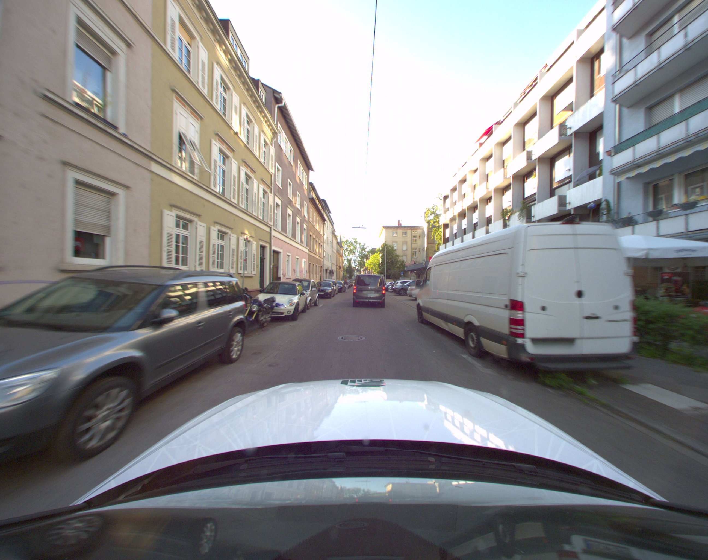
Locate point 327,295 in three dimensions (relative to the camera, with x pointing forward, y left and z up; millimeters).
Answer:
(21939, 2609, -1355)

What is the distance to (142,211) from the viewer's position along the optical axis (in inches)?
293

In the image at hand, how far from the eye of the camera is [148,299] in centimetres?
314

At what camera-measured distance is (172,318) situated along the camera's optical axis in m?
3.22

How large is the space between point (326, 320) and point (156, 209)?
6.42 m

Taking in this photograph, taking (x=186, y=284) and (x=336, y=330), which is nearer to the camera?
(x=186, y=284)

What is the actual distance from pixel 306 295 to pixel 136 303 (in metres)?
8.82

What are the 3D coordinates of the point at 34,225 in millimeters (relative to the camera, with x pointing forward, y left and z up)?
(4976, 6103, 971)

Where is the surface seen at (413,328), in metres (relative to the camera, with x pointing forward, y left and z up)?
(8.32, -1.73, -1.55)

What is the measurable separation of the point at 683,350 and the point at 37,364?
392 inches

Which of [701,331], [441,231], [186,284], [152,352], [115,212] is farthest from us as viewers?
[441,231]

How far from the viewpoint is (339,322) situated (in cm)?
936

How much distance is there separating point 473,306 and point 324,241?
40384 mm

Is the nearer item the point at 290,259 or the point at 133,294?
the point at 133,294

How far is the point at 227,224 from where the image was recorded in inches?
478

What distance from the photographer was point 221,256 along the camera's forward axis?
12.4 metres

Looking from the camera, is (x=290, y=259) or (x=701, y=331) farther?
(x=290, y=259)

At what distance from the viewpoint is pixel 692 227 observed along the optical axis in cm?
775

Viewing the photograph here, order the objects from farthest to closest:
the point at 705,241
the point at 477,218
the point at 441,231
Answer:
1. the point at 441,231
2. the point at 477,218
3. the point at 705,241

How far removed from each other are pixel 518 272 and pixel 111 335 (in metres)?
5.24

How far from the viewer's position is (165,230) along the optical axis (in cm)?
820

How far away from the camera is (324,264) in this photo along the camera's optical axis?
43.8 m

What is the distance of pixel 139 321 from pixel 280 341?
3908 millimetres
